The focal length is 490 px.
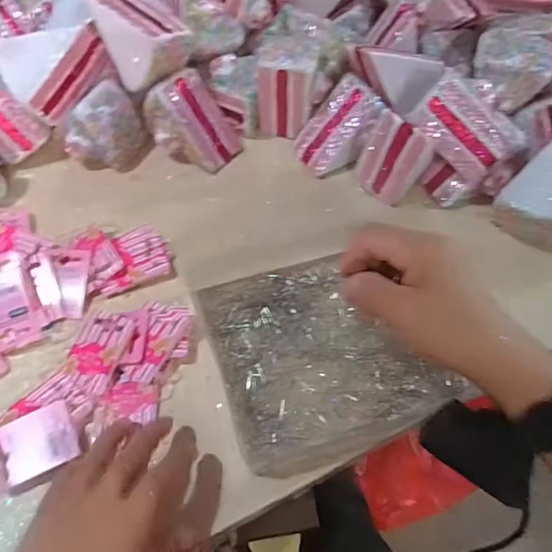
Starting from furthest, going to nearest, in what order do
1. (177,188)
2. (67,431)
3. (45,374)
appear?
(177,188) → (45,374) → (67,431)

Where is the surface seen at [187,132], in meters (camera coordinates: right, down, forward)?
(-0.086, -0.138, 0.498)

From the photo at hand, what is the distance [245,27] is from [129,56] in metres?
0.14

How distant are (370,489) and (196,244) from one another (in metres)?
0.78

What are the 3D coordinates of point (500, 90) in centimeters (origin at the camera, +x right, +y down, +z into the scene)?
(21.4, -17.4, 48.7)

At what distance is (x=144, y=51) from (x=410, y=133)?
0.845 ft

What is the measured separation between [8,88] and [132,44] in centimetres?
12.2

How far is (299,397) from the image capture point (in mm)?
382

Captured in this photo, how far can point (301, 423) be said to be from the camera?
0.37 metres

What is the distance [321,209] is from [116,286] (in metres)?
0.21

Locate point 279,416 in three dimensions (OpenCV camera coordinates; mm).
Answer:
(3, 109, 370)

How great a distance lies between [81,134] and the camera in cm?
48.6

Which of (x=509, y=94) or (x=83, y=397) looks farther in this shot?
(x=509, y=94)

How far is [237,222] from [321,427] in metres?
0.22

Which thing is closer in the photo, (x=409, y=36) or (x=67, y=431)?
(x=67, y=431)

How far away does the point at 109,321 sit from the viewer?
15.90 inches

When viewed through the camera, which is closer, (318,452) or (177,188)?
(318,452)

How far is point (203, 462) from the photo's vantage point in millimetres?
352

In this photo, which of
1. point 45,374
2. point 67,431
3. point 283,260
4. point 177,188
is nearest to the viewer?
point 67,431

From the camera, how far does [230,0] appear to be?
53.6 centimetres

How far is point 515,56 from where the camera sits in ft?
1.53

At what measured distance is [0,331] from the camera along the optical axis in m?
0.40

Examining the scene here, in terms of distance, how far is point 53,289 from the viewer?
42.1 cm
